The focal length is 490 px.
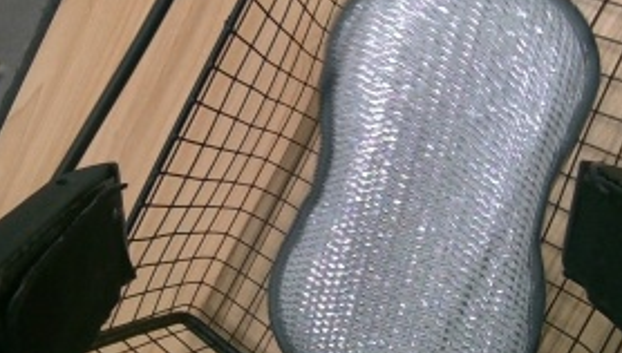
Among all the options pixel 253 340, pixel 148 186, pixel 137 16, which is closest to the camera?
pixel 148 186

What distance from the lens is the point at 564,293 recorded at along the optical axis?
0.611 ft

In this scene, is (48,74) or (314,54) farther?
(48,74)

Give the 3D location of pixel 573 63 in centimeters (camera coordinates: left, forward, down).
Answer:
(-9.2, 17.2, -4.0)

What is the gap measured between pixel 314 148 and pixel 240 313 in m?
0.086

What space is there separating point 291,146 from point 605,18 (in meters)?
0.138

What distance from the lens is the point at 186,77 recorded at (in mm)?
256

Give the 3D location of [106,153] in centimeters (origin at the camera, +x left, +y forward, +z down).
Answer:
(11.7, 27.2, -1.3)

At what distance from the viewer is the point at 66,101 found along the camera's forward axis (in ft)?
0.950

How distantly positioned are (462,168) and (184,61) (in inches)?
6.17

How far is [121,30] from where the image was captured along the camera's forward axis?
279 mm

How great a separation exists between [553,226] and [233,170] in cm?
14.3

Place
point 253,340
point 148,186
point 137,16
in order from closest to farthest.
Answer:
point 148,186 < point 253,340 < point 137,16

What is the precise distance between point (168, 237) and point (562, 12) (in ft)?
0.645

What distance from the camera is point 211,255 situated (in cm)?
24.1

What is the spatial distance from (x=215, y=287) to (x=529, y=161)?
0.498 feet

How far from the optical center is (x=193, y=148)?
0.251 metres

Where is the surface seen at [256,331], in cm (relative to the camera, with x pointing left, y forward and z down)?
(2.6, 22.9, 7.2)

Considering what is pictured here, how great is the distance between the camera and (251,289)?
9.13 inches

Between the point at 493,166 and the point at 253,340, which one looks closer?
the point at 493,166

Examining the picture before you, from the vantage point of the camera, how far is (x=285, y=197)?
229mm

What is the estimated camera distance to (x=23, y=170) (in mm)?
297
